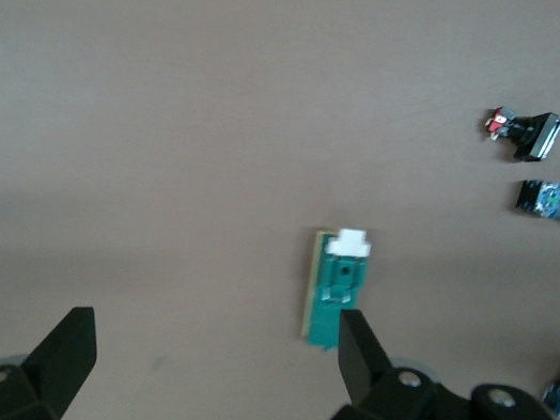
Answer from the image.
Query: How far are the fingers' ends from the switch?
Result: 29 centimetres
